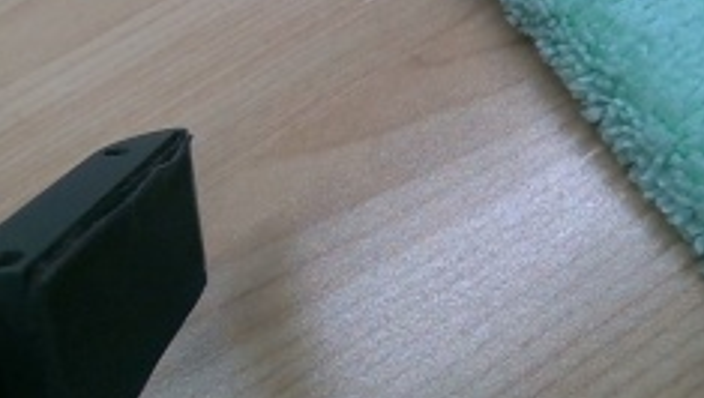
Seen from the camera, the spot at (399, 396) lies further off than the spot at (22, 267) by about 1.5 in.
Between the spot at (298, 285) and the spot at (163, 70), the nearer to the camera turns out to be the spot at (298, 285).
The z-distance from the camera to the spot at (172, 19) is 5.4 in.
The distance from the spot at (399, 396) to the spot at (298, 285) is 1.0 in.
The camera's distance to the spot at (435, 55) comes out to 4.8 in.
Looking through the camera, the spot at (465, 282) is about 4.2 in away.
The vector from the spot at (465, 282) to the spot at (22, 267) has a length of 2.5 in.
